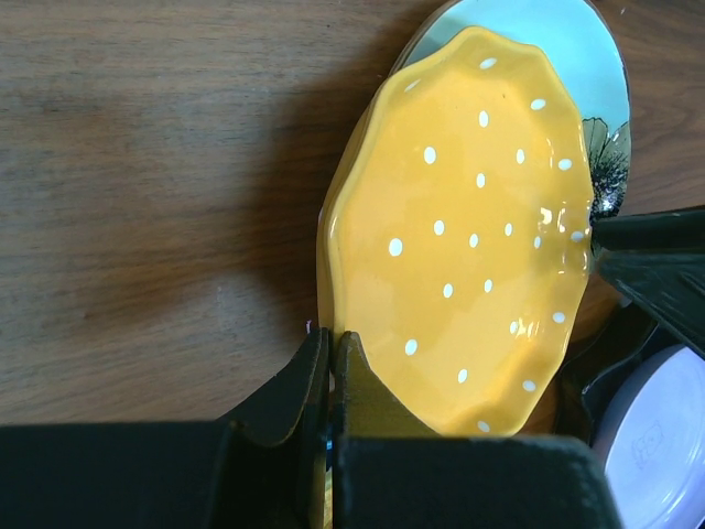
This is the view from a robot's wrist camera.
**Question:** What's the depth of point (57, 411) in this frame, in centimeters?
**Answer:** I'd estimate 16.8 cm.

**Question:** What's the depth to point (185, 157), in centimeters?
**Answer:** Close to 16.7 cm.

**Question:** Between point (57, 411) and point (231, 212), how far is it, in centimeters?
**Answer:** I'd say 10.5 cm.

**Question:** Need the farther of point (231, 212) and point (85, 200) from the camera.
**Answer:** That would be point (231, 212).

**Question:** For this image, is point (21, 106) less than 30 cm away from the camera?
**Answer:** Yes.

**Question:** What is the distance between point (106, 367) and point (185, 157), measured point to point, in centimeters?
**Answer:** Approximately 9.1 cm.

